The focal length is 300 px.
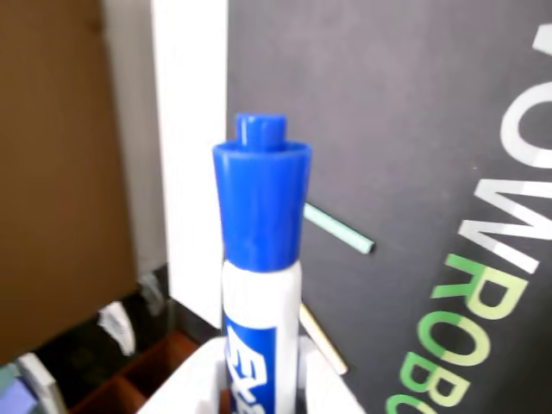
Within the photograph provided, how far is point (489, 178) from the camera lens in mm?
156

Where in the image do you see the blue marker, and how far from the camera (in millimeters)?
(261, 258), 71 millimeters

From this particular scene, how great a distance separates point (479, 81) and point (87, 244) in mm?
421

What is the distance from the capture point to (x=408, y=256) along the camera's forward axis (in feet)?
0.632

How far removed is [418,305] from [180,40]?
0.262m

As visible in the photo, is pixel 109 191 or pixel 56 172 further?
pixel 109 191

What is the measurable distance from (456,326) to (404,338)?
0.038m

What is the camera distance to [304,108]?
7.83 inches

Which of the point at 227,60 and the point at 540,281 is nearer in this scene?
the point at 540,281

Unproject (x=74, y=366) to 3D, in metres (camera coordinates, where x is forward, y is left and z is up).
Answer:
(1.704, 1.140, -0.886)

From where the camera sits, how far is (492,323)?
0.177 meters

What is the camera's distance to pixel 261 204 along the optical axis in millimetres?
66

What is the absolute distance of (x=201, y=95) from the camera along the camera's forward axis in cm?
24.4

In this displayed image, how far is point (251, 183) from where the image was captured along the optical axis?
0.209 feet

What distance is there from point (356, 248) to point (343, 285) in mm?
35

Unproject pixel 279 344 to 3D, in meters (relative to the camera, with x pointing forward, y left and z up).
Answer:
(0.078, -0.001, -0.035)

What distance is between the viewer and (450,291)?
18.5 cm

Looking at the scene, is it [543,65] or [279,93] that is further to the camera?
[279,93]
